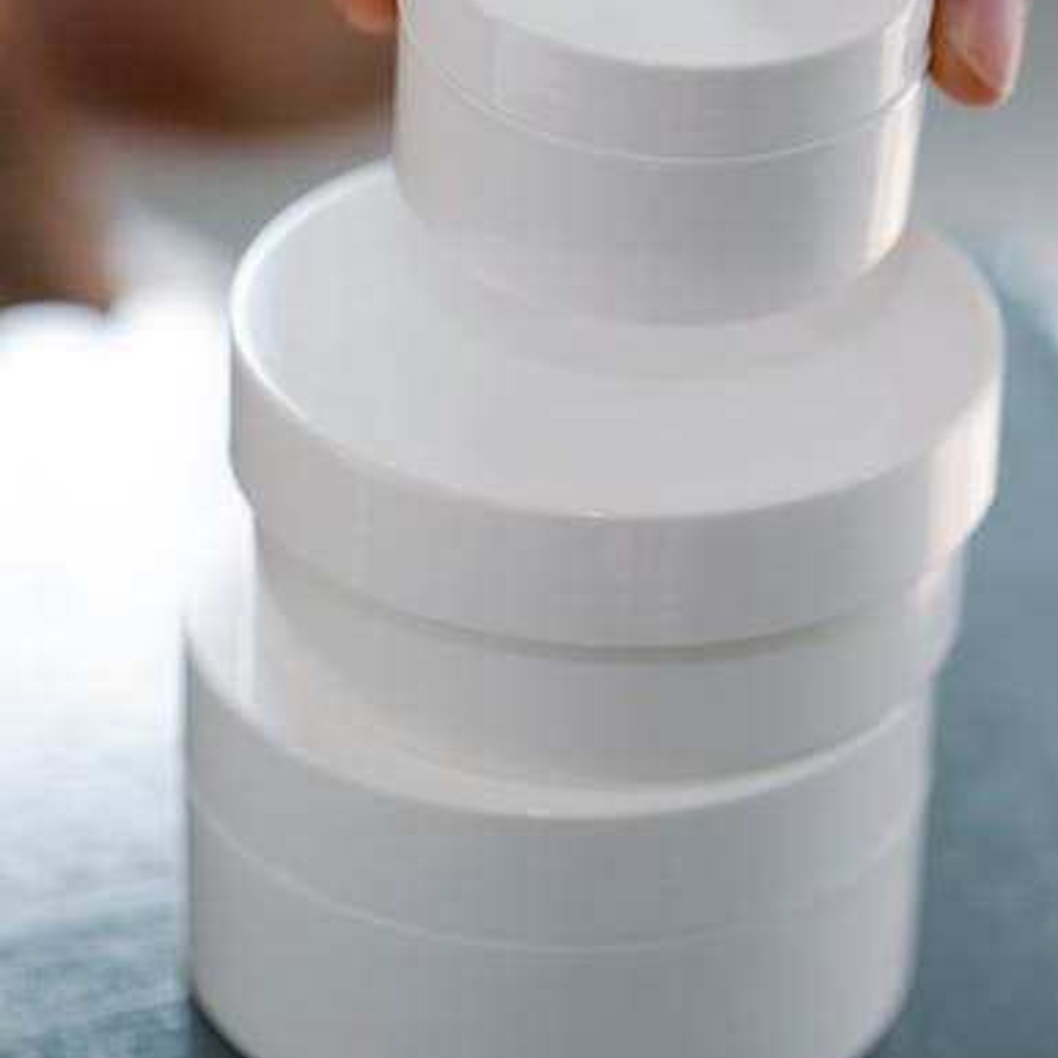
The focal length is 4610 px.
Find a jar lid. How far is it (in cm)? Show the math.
Position in the image: (603, 435)
Opposite edges: (234, 402), (993, 468)
Size in the image = √((993 - 234)² + (468 - 402)²) = 762 px
True size ≈ 8.9 cm
Distance from the camera = focal length × true size / size in the image = 4610 × 8.9 / 762 = 53.8 cm
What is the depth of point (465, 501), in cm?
52.3
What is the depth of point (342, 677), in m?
0.554
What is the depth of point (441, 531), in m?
0.526
